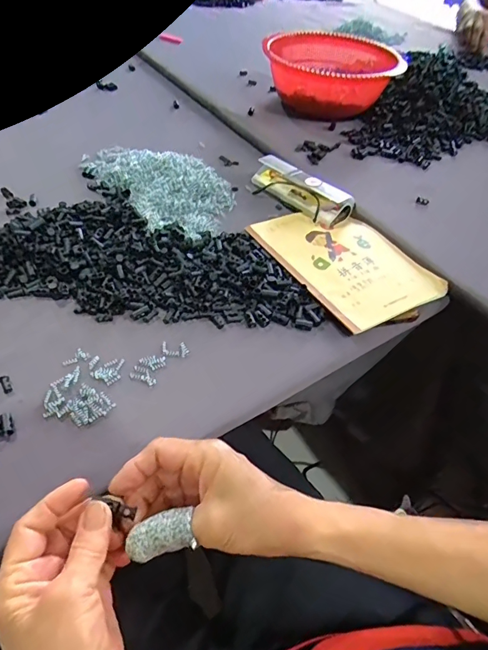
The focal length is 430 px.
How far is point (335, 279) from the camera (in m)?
0.51
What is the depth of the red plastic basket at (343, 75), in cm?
78.7
